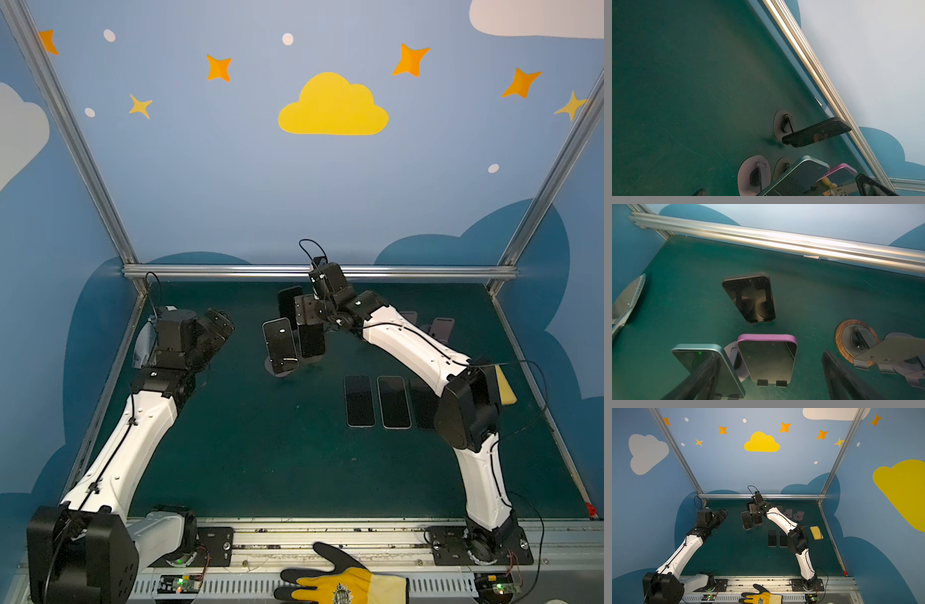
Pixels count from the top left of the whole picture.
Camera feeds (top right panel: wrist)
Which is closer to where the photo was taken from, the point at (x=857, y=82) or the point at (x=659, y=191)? The point at (x=659, y=191).
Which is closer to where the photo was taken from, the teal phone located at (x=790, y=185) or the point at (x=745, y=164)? The teal phone located at (x=790, y=185).
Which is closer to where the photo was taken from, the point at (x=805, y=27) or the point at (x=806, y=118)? The point at (x=805, y=27).
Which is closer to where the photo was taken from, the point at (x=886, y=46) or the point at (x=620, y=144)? The point at (x=620, y=144).
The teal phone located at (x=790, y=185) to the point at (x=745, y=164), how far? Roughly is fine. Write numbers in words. Eleven centimetres.
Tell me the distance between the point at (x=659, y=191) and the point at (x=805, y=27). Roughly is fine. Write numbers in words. Forty-two centimetres.
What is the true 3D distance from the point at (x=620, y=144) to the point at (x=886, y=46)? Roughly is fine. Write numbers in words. Fifty-two centimetres.
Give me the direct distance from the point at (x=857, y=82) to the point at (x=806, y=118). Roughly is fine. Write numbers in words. Eighteen centimetres.
